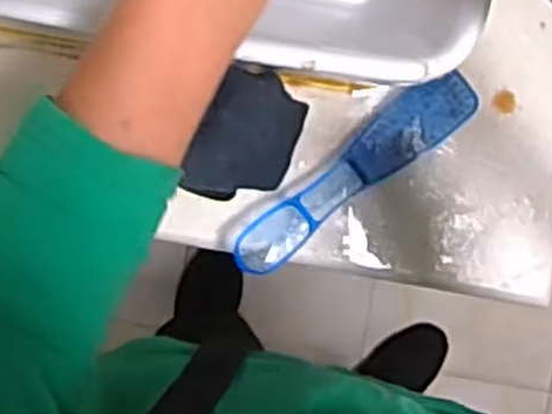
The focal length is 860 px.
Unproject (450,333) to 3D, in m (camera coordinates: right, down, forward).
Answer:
(0.264, 0.195, 1.357)

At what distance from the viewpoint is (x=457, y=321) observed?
1.354 meters

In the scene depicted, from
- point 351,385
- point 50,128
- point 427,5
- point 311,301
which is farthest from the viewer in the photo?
point 311,301

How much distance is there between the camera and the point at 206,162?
58.5 cm

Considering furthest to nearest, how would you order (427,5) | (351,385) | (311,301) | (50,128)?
(311,301) > (427,5) > (351,385) > (50,128)

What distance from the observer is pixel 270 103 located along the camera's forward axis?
58.1cm

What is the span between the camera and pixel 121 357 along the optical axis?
1.765 feet

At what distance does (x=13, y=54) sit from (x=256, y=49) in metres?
0.215

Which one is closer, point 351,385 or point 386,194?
point 351,385

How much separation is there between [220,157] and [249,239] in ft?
0.193

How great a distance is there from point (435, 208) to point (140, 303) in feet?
2.649

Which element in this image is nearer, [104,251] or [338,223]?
[104,251]

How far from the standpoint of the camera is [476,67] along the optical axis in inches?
23.98

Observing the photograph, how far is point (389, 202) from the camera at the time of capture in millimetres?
623

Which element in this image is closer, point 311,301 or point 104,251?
point 104,251

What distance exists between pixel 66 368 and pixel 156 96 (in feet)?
0.424

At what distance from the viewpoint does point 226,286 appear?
1.331 metres

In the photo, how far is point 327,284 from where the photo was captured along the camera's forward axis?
1355mm

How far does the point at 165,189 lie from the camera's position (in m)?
0.404

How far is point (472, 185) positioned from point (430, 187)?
0.092ft

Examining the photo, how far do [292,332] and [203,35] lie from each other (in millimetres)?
992

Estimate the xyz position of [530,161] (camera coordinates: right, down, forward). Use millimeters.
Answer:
(171, -30, 616)

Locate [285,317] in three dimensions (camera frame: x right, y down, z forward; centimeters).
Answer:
(1.2, 17.2, 134.3)
